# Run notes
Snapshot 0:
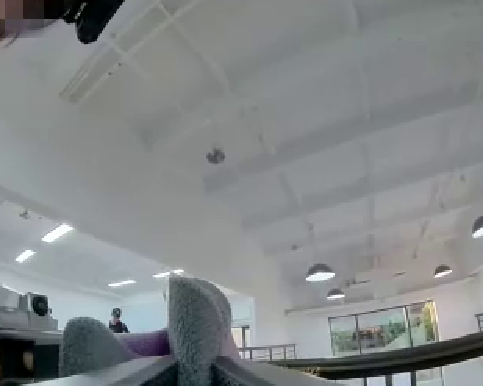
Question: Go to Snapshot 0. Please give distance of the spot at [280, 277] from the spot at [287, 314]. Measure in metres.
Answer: 1.26 m.

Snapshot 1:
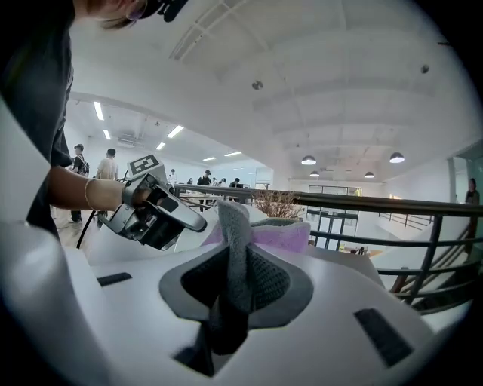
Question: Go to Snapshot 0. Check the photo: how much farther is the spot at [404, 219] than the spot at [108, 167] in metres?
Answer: 2.65 m.

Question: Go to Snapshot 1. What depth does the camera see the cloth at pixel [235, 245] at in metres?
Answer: 0.09 m.

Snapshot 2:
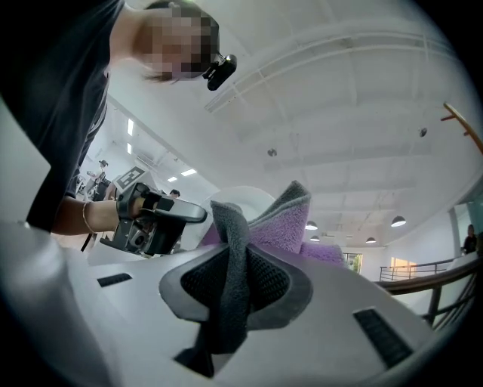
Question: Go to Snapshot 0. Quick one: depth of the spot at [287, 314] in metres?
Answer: 6.85 m.

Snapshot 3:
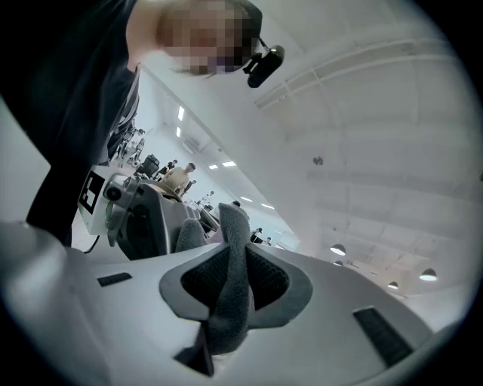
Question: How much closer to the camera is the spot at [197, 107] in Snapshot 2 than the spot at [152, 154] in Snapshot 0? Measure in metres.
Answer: 1.13 m.

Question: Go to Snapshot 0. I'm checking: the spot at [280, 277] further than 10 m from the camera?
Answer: No.

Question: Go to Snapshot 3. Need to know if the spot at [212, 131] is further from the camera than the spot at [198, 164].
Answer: No.

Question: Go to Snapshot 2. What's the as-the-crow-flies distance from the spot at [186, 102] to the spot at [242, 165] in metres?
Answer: 2.09 m.

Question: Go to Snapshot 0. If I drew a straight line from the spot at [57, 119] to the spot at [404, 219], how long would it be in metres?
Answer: 6.53 m.

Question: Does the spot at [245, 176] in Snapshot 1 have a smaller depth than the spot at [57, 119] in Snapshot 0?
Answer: No.

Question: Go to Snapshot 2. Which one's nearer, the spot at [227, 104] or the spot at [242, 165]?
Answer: The spot at [227, 104].

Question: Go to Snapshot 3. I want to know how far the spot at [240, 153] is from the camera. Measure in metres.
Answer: 2.33 m.

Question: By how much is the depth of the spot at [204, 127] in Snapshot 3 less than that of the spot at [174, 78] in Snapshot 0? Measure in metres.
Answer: 0.56 m.

